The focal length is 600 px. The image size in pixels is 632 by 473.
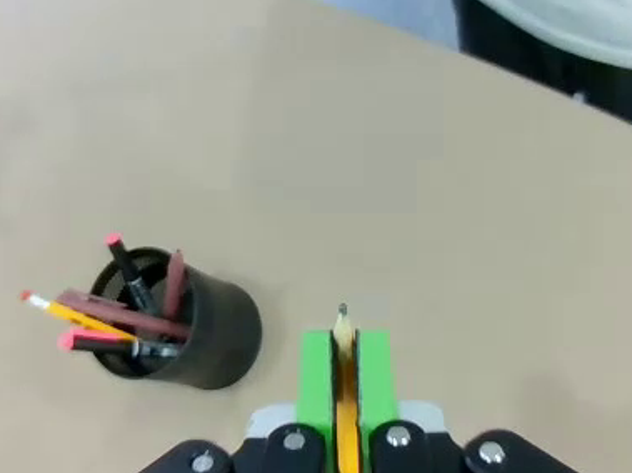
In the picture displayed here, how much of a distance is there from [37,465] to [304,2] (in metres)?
0.470

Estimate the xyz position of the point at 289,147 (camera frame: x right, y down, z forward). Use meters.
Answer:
(-0.021, -0.070, 0.471)

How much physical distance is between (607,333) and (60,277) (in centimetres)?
44.2

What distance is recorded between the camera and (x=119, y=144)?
53.1cm

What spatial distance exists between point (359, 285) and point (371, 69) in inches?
6.86

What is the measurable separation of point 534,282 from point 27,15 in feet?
2.088

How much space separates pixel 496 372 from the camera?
374 millimetres

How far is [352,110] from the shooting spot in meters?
0.463

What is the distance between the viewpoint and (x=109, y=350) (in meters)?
0.361

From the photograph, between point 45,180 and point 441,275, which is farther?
point 45,180

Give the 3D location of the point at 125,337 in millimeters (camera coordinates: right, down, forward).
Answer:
(-120, 65, 369)

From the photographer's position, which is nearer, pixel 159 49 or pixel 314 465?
pixel 314 465

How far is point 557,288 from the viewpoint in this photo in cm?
37.6

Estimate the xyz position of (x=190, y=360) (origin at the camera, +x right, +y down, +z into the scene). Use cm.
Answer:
(-7.7, 7.7, 36.3)

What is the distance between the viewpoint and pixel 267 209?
0.462m

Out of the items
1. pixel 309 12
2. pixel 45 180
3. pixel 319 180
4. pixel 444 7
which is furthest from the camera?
pixel 444 7

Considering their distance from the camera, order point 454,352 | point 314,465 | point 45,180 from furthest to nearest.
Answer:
point 45,180 > point 454,352 > point 314,465

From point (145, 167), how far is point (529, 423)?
368 mm

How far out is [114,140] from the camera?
1.750 ft

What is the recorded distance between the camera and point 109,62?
56.8 centimetres

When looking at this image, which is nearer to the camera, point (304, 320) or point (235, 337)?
point (235, 337)

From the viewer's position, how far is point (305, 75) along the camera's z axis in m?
0.486

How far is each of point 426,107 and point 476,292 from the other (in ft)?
0.477
